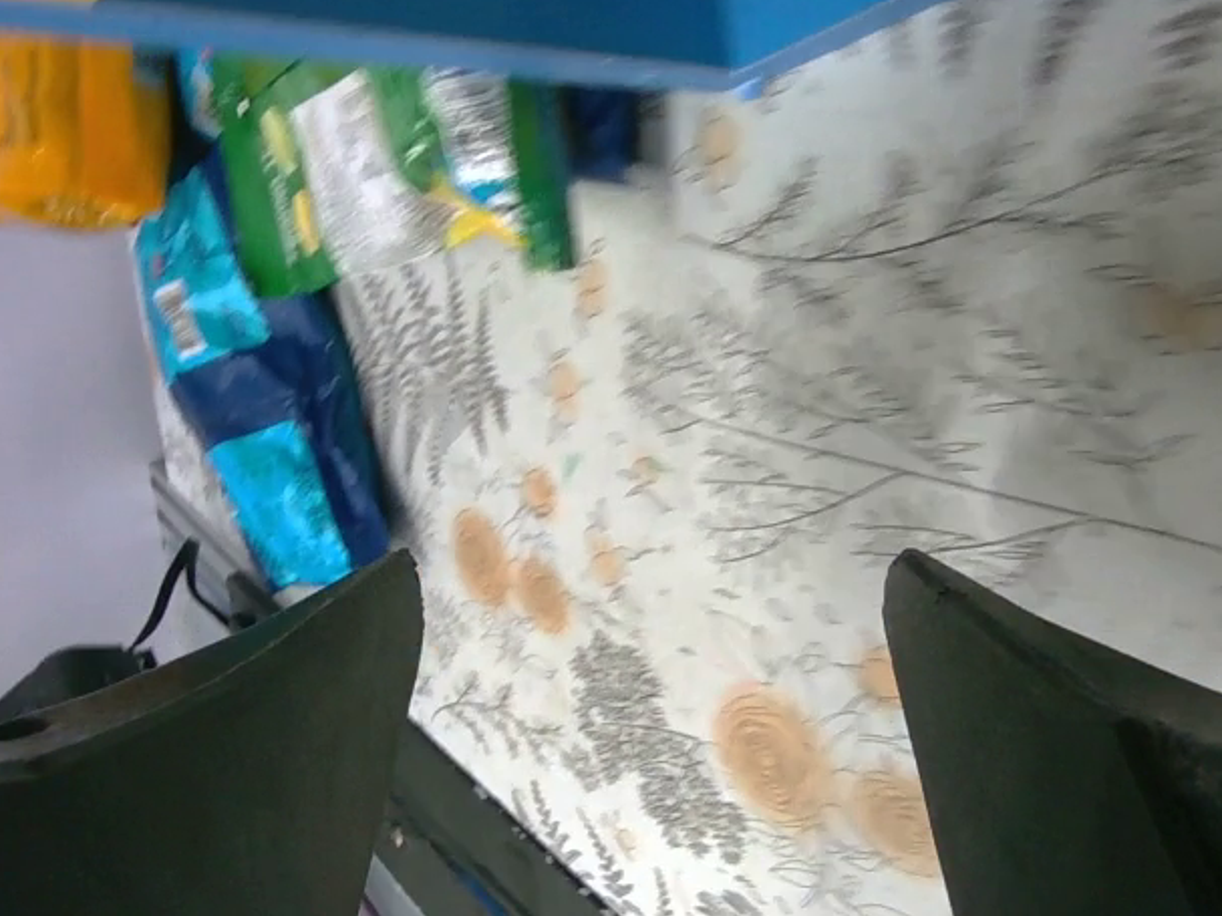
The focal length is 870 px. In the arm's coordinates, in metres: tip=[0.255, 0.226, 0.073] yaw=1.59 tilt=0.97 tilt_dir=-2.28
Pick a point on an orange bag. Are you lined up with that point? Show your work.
Orange bag: at (59, 99)
Spot straight below the gripper: (884, 481)
Error right in the picture ~ -0.295 m
Error up in the picture ~ 0.098 m
Picture right, in the arm's axes = (cos(yaw), sin(yaw)) = (cos(1.59), sin(1.59)) = (-0.019, 1.000)
Picture up, in the arm's axes = (-sin(yaw), cos(yaw)) = (-1.000, -0.019)
Move = error right * picture right + error up * picture up = -0.295 * (-0.019, 1.000) + 0.098 * (-1.000, -0.019) = (-0.092, -0.297) m
Goal = tip + move = (0.255, 0.226) + (-0.092, -0.297) = (0.163, -0.071) m
Length of the move = sqrt((-0.092)**2 + (-0.297)**2) = 0.311 m
Lined up (within 0.02 m)? 0.311 >= 0.02, so no
